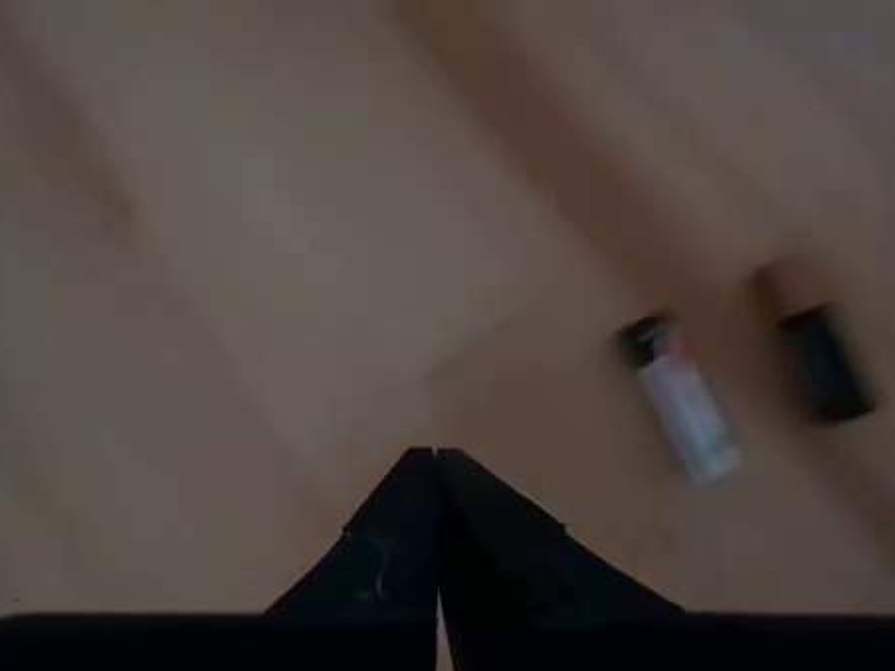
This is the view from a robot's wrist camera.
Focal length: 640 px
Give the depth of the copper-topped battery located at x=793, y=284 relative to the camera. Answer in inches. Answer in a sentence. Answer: Measured from the camera, the copper-topped battery located at x=793, y=284 is 7.2in away.
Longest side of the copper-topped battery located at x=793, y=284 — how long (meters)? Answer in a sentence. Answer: The estimated length of the copper-topped battery located at x=793, y=284 is 0.049m.
